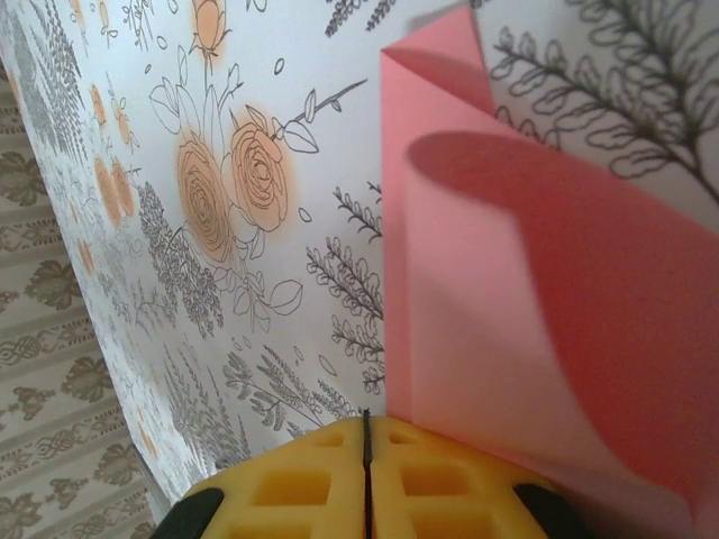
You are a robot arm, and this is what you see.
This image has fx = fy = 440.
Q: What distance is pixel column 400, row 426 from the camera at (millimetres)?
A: It's 83 millimetres away.
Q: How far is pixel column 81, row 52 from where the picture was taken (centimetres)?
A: Somewhere near 20.3 centimetres.
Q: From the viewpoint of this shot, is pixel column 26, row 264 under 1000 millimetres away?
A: yes
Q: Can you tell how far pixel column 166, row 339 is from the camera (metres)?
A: 0.240 metres from the camera.
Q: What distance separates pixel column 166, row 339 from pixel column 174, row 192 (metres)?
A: It comes to 0.113 metres.
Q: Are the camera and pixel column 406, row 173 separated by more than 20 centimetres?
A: no
